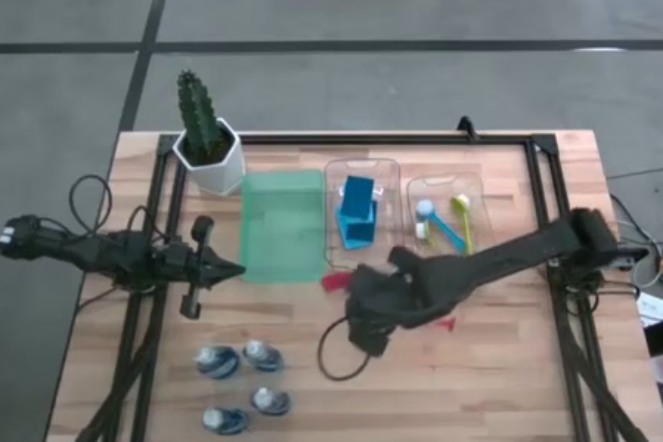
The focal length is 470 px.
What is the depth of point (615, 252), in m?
0.68
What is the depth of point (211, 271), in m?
0.85
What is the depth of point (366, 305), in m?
0.65
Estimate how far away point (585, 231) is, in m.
0.68
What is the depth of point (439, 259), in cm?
64.7
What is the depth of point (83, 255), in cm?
86.2
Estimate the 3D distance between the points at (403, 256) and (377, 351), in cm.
16.4
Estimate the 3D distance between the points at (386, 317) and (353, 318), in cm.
5.0
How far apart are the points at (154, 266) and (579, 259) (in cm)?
69.8
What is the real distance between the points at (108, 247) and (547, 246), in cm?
68.4
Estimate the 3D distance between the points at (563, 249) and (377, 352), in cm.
33.3
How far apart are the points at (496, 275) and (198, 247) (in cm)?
52.9
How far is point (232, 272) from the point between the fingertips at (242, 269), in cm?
2.0
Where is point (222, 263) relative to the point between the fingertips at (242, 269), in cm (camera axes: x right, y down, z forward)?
-3.6, -1.2, -0.6
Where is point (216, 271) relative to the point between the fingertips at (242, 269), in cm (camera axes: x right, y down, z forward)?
-4.5, 0.1, -1.3
